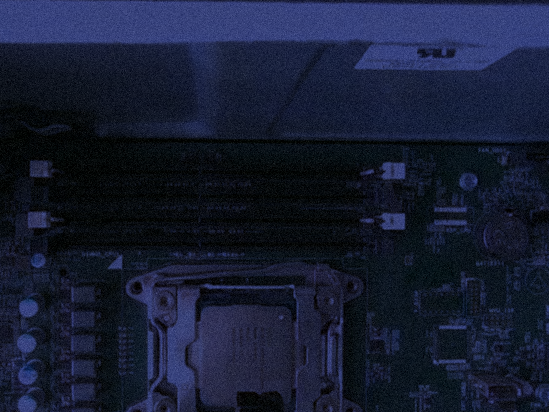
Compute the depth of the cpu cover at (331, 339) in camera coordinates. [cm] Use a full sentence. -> The photo places the cpu cover at (331, 339) at a depth of 20.5 centimetres.
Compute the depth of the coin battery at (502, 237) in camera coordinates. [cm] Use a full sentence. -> Relative to the camera, the coin battery at (502, 237) sits at a depth of 20.9 centimetres.
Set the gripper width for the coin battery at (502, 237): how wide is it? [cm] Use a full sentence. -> A gripper closing on the coin battery at (502, 237) needs an opening of about 2.3 centimetres.
